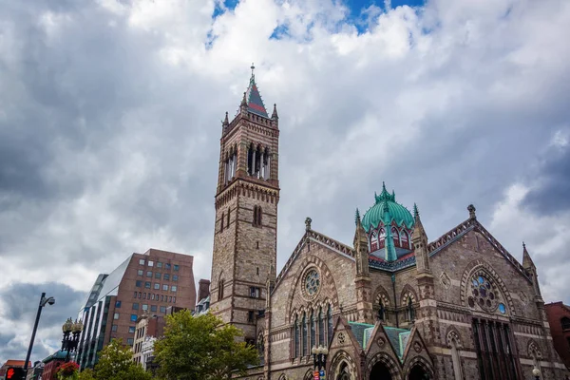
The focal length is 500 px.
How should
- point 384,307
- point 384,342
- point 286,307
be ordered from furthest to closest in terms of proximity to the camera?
point 286,307, point 384,307, point 384,342

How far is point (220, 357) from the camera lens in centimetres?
4181

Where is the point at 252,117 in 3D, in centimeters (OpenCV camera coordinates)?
(-446, -989, 6819)

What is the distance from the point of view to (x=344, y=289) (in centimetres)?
4159

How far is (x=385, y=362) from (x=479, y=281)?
14855 mm

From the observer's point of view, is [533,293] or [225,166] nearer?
[533,293]

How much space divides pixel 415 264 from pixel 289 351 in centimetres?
1424

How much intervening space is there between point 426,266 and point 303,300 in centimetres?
1257

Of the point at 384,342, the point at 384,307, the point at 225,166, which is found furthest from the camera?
the point at 225,166

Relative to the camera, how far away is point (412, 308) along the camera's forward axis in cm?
3919

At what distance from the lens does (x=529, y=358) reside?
4278 centimetres

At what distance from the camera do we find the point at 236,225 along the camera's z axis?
2347 inches

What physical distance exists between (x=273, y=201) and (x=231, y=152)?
9542 mm

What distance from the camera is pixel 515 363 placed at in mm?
41438

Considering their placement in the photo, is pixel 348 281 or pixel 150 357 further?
pixel 150 357

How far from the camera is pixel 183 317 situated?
43.0m

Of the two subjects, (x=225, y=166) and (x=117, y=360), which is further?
(x=225, y=166)

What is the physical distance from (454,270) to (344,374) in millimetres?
14038

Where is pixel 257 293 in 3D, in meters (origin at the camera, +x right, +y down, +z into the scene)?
(-3.11, 11.82, 57.47)

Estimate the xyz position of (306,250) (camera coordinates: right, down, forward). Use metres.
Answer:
(2.05, 5.80, 48.16)

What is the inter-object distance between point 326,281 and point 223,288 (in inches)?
724

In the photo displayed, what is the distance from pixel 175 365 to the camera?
39.9m

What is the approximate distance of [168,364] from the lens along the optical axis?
1583 inches
